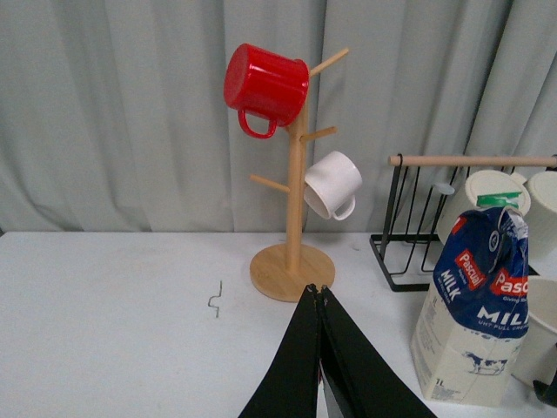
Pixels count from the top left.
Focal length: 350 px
Q: I need to know which is nearer the camera, point (426, 300) or point (212, 55). Return JSON.
A: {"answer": "point (426, 300)"}
Q: Camera distance of point (25, 358) (centimeters)? Return JSON.
A: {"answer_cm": 39.2}
Q: Depth to point (285, 14), please. Use centimeters. Return JSON.
A: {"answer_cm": 41.4}
Q: Please report the distance between the lens and point (465, 145). Use centimeters. Return JSON.
A: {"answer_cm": 54.2}
Q: Give me the range from the camera to point (335, 341). Use centimeters. Return JSON.
A: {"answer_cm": 7.5}
Q: Less than 24 centimetres between the lens and point (495, 105)? Return JSON.
A: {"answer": false}
